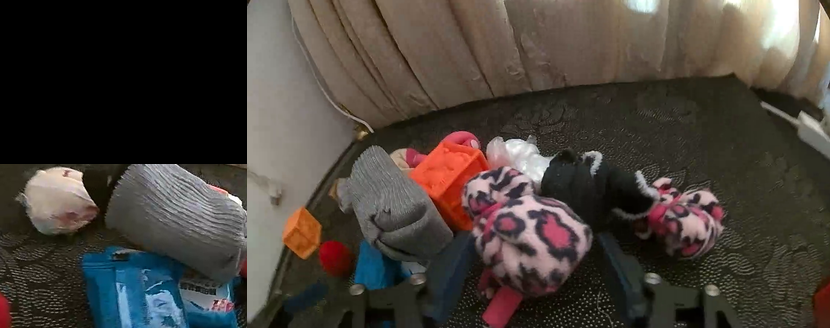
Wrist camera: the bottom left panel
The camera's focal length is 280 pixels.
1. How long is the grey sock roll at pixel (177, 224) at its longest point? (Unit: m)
0.085
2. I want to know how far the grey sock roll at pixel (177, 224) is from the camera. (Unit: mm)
139
